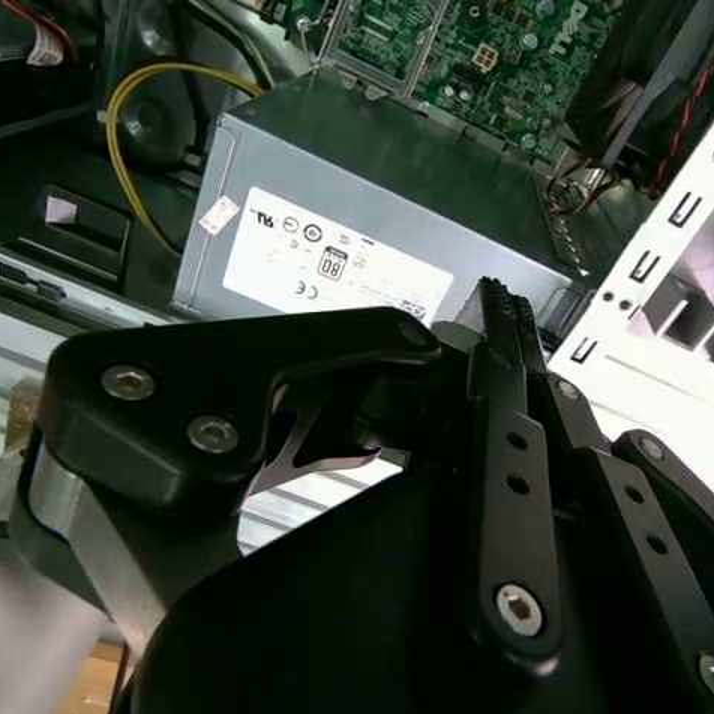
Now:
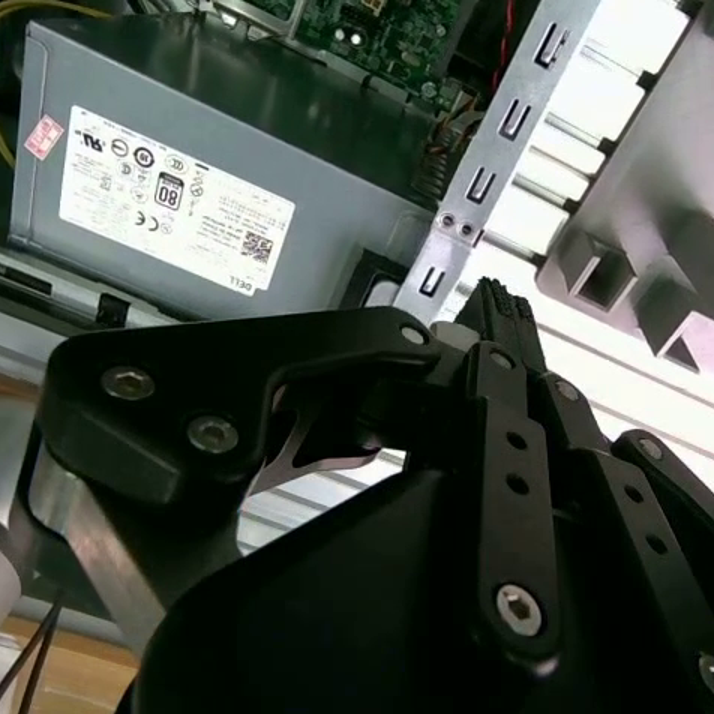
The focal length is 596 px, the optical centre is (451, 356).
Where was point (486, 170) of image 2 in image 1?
[652, 252]
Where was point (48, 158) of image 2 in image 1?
[220, 233]
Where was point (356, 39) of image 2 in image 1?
[464, 95]
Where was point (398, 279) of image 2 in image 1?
[552, 348]
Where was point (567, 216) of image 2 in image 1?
hidden
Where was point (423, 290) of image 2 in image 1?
[574, 357]
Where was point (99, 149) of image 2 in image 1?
[271, 225]
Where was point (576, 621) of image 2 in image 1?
on the gripper
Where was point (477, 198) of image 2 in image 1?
[639, 277]
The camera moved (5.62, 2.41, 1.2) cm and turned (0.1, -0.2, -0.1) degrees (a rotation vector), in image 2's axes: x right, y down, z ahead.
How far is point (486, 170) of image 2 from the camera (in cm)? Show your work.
In image 1: (652, 252)
Lens distortion: small
Without the rotation = (652, 252) rotated by (-0.1, 0.2, 0.1) degrees = (654, 253)
Shift in x = 654 - 486 = 168 px
Pixels from centre = 654 - 451 = 203 px
Depth = (focal length * move right - pixels from centre * move ahead) / shift = (596 * 5.62 - 203 * 1.2) / 168 = (3349.52 - 243.6) / 168 = 3105.92 / 168 = 18.5 cm
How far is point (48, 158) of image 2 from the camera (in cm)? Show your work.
In image 1: (220, 233)
Lens distortion: small
Without the rotation = (220, 233) rotated by (-0.1, 0.2, 0.1) degrees = (223, 234)
Shift in x = 223 - 48 = 175 px
Pixels from centre = 223 - 451 = -228 px
Depth = (focal length * move right - pixels from centre * move ahead) / shift = (596 * 5.62 - (-228) * 1.2) / 175 = (3349.52 - (-273.6)) / 175 = 3623.12 / 175 = 20.7 cm
